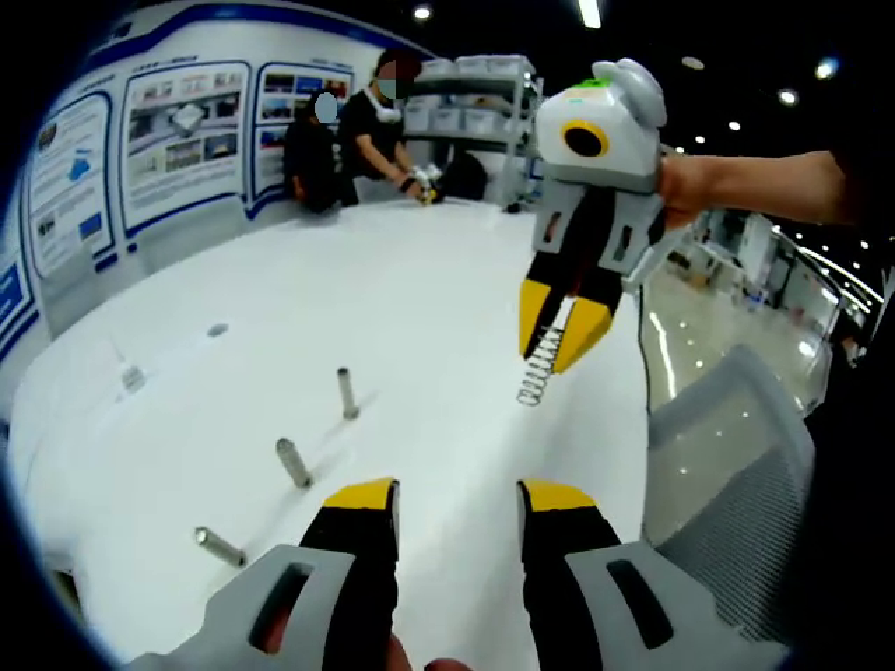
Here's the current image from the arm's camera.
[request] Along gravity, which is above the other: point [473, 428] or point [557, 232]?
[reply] Point [557, 232]
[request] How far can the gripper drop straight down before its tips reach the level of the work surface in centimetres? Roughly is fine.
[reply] 12 cm
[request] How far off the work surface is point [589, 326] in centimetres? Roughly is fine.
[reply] 16 cm
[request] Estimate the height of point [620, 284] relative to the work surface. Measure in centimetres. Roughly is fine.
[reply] 18 cm
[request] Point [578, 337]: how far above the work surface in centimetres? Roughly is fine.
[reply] 15 cm
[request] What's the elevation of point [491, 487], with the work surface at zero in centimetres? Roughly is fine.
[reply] 0 cm
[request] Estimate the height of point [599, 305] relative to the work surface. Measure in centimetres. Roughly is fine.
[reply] 17 cm
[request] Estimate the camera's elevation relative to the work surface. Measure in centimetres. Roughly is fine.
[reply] 23 cm
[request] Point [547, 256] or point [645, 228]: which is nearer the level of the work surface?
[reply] Point [547, 256]
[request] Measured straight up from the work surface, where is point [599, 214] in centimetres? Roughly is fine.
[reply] 21 cm
